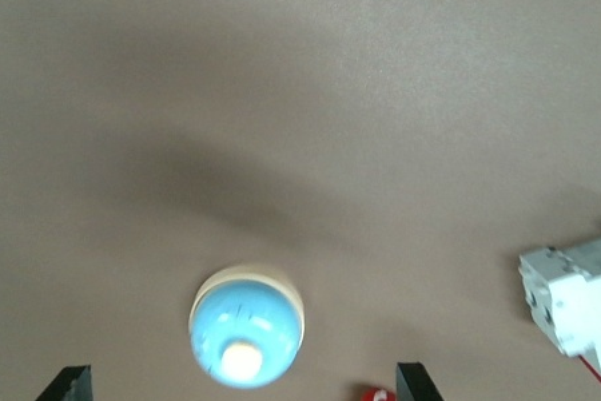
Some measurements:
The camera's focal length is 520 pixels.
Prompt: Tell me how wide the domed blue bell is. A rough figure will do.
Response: 2 inches

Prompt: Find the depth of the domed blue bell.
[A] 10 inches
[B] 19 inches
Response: [A]

